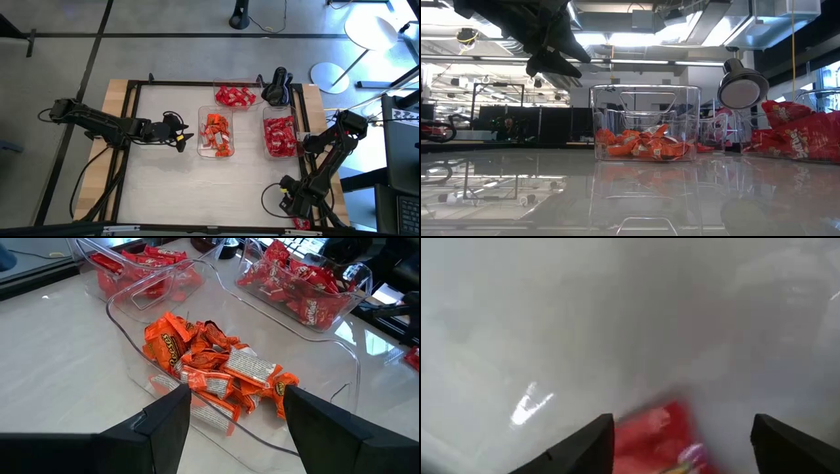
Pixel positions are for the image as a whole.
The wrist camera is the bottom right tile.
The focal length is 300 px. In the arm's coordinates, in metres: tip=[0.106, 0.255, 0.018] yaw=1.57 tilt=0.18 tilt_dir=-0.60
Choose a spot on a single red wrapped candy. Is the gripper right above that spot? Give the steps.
Single red wrapped candy: at (663, 473)
Spot straight below the gripper: (691, 391)
Error right in the picture ≈ -0.011 m
Error up in the picture ≈ -0.038 m
Picture right, in the arm's axes = (cos(yaw), sin(yaw)) = (cos(1.57), sin(1.57)) = (0.001, 1.000)
Picture up, in the arm's axes = (-sin(yaw), cos(yaw)) = (-1.000, 0.001)
Move = error right × picture right + error up × picture up = -0.011 × (0.001, 1.000) + (-0.038) × (-1.000, 0.001) = (0.038, -0.011) m
Target = tip + move = (0.106, 0.255) + (0.038, -0.011) = (0.144, 0.244) m
Distance to move = √(0.038² + (-0.011)²) = 0.040 m
Lined up (within 0.02 m)? 0.040 ≥ 0.02, so no
